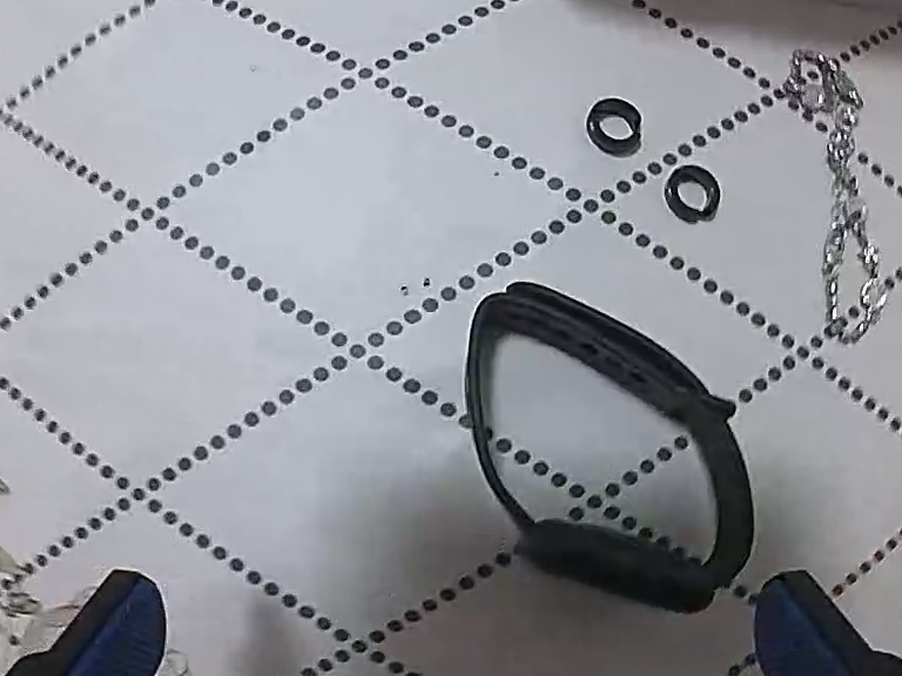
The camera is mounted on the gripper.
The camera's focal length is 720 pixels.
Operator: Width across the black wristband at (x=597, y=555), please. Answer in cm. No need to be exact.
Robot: About 7 centimetres.
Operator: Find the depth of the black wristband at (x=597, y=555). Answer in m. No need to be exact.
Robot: 0.14 metres, roughly.
